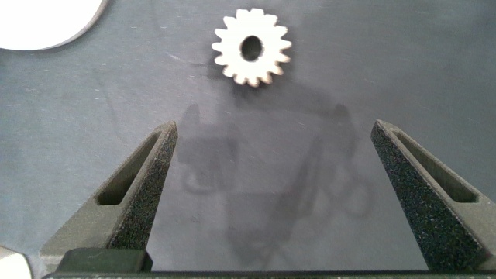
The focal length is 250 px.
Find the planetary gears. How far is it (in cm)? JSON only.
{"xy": [253, 47], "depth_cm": 15.2}
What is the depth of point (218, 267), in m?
0.235
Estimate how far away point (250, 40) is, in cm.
15.1
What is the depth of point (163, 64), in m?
0.172
